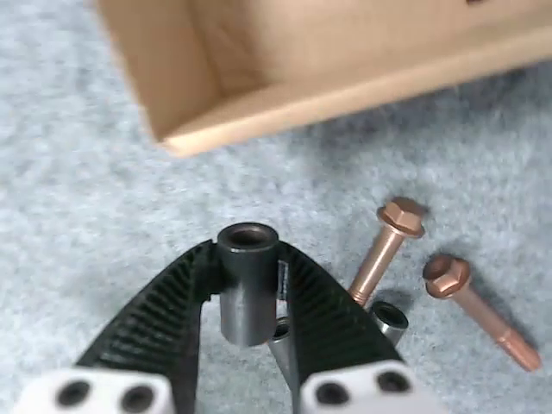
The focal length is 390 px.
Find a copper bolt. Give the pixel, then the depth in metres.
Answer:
[387, 246], 0.155 metres

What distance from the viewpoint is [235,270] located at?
0.116 meters

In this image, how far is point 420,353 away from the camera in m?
0.186

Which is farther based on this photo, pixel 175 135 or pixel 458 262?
pixel 458 262

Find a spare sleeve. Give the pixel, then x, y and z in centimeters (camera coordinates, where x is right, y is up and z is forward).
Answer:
[390, 320], at (5.1, -5.0, 16.7)

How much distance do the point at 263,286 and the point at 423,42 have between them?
0.316ft

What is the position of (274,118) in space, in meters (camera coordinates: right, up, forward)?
(0.001, 0.019, 0.088)

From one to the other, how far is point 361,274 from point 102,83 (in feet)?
0.419

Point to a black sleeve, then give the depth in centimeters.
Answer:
(247, 297), 12.0 centimeters

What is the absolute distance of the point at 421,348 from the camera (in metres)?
0.185

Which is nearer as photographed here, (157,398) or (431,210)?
(157,398)

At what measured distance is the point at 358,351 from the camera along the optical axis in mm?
87

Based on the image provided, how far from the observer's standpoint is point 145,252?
0.179 meters

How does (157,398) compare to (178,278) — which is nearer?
(157,398)

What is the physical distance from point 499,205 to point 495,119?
0.035 m

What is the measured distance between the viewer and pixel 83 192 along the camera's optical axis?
0.169 meters

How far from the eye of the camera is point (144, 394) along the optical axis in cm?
7.5

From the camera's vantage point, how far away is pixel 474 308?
0.530 feet

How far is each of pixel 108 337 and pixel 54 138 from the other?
10.5 cm

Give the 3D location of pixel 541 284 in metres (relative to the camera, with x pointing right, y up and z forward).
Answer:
(0.114, -0.034, 0.165)
